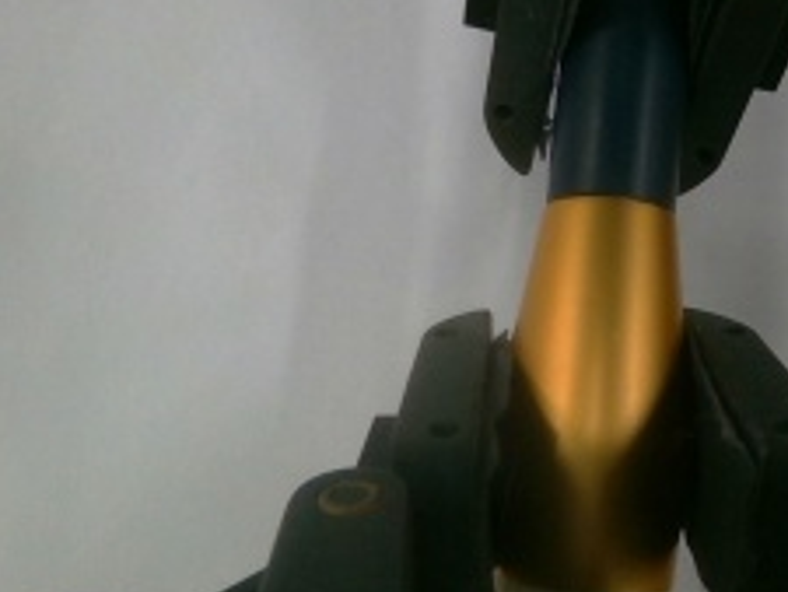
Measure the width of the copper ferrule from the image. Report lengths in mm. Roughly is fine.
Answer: 17
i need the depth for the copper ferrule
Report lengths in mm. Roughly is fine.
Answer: 80
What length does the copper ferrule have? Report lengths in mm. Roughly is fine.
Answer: 42
